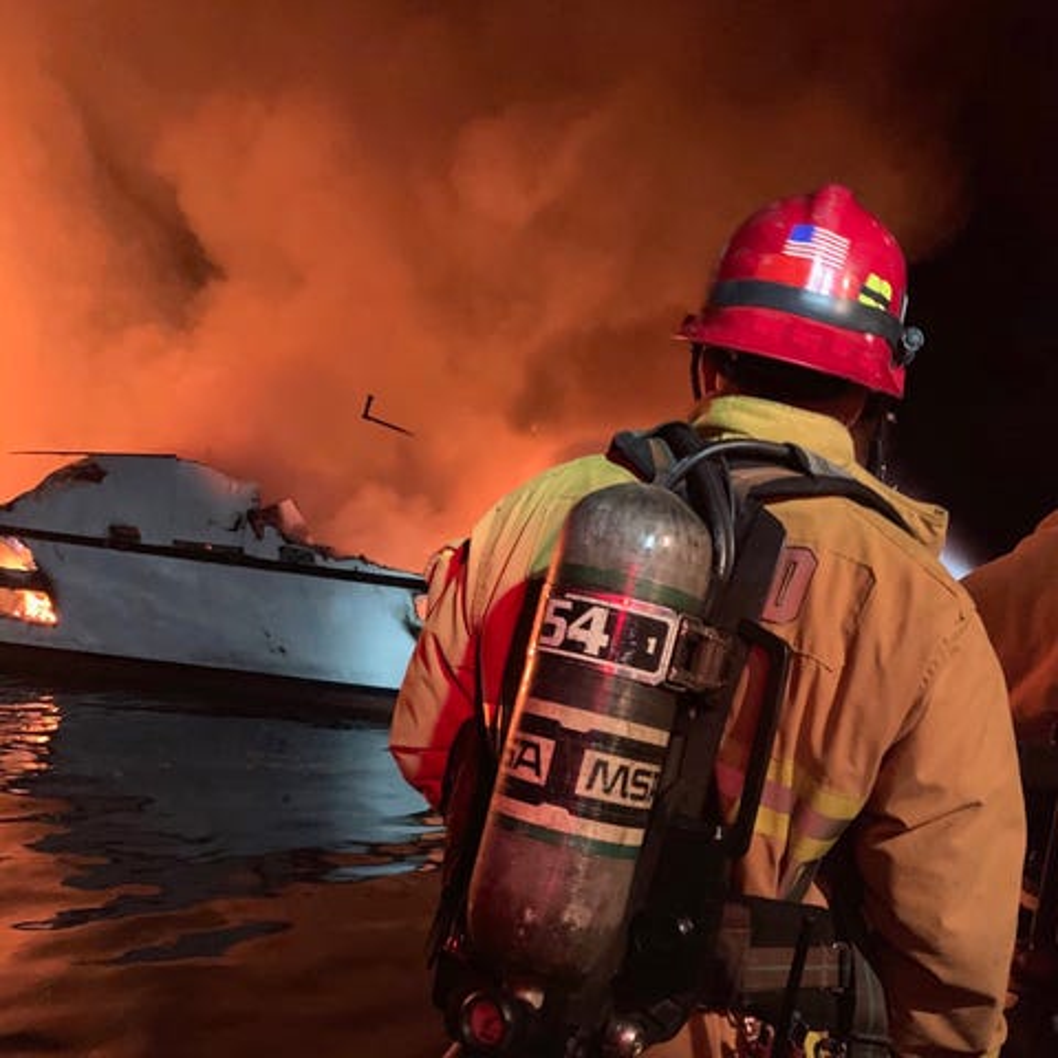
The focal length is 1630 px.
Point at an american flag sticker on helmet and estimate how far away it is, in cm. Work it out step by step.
Location: (816, 245)
Edges: (787, 236), (847, 254)
Size in the image = √((847 − 787)² + (254 − 236)²) = 63 px
Real size ≈ 7.0 cm
Depth = focal length × real size / size in the image = 1630 × 7.0 / 63 = 181.1 cm
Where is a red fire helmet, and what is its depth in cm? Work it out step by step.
Location: (814, 292)
Edges: (721, 261), (920, 331)
Size in the image = √((920 − 721)² + (331 − 261)²) = 211 px
Real size ≈ 23.8 cm
Depth = focal length × real size / size in the image = 1630 × 23.8 / 211 = 183.9 cm
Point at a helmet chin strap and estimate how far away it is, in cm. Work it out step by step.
Location: (880, 441)
Edges: (876, 477), (887, 402)
Size in the image = √((887 − 876)² + (477 − 402)²) = 76 px
Real size ≈ 9.1 cm
Depth = focal length × real size / size in the image = 1630 × 9.1 / 76 = 195.2 cm
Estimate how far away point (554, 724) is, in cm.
152.9
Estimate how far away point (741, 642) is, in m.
1.576
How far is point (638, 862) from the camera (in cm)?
155.0
